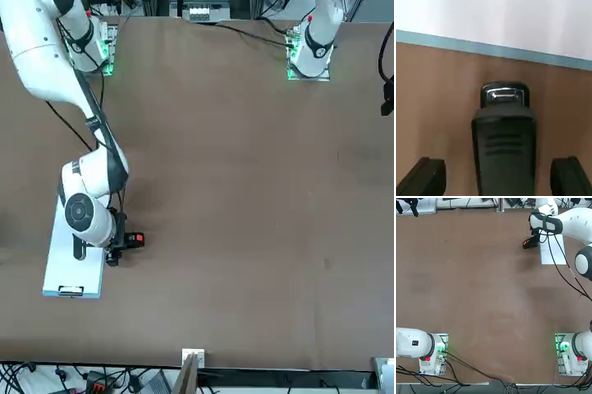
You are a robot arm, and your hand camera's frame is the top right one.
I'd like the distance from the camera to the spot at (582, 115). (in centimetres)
It's about 21.2 centimetres away.
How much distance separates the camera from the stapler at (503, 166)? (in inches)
Roughly 5.8 inches from the viewpoint.
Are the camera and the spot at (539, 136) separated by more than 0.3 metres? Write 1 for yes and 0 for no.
0
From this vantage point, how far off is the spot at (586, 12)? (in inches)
I'd estimate 7.7 inches.
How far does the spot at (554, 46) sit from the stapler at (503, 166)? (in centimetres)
Just about 10.6 centimetres.
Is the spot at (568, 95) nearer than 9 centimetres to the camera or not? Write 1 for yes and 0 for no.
0
